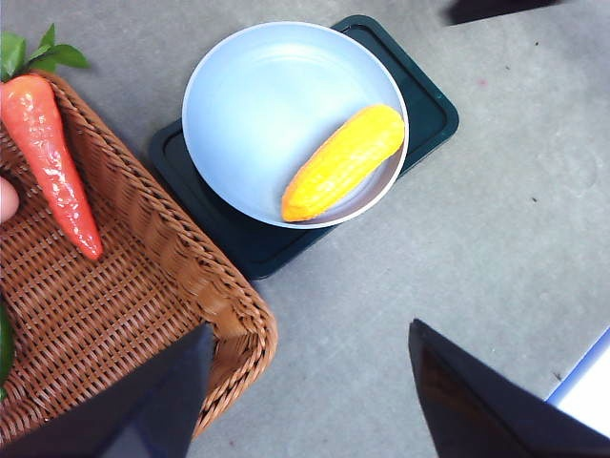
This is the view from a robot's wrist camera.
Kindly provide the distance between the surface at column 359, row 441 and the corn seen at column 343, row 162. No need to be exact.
225 mm
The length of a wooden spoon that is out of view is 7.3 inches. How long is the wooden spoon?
The wooden spoon is 7.3 inches long.
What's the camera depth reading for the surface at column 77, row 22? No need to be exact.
424 mm
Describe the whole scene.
A light blue plate holding a yellow, elongated toy-like food item sits on a dark tray on a grey surface. To the left is a brown woven basket containing a reddish-orange carrot-shaped item with green leaves, with a pinkish round object and a green object partly visible at the edge. Blurry dark shapes, likely parts of the gripper, show at the bottom of the picture.
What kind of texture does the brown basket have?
A woven, wicker-like texture
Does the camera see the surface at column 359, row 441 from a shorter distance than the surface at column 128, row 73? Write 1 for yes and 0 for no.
1
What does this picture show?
It shows a brown woven basket with toy-like vegetables next to a light blue plate with a yellow item on it, resting on a dark tray on a grey surface.
